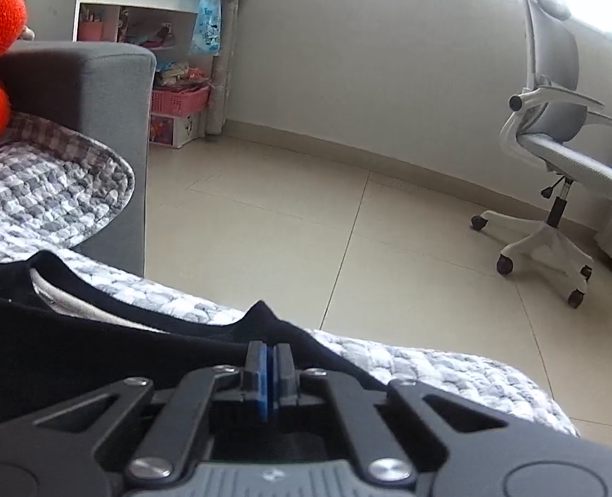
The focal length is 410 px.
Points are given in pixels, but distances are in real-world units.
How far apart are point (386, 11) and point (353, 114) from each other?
20.90 inches

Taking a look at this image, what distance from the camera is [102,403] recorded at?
0.07 meters

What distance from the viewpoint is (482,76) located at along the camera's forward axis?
164.8 centimetres

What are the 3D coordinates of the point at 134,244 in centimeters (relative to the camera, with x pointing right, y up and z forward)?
(-31.4, 0.8, 70.5)

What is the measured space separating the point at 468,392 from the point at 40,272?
27.9 centimetres

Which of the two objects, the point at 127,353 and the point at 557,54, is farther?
the point at 557,54

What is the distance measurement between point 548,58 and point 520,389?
141.4cm

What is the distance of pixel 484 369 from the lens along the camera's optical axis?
0.892ft

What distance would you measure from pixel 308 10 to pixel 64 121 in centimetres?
156.2

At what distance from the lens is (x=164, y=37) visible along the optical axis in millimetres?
1578

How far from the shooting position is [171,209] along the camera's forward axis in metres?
1.24

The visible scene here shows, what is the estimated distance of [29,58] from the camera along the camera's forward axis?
0.45 metres

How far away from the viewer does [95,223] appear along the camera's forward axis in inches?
17.47

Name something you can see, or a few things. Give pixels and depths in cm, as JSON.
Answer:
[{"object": "tiled floor", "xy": [322, 218], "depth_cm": 137.5}]

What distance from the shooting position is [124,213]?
63.6 cm

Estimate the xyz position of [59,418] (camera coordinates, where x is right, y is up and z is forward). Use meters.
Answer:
(-0.047, -0.033, 0.063)

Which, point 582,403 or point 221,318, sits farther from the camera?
point 582,403

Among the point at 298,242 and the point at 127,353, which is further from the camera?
the point at 298,242
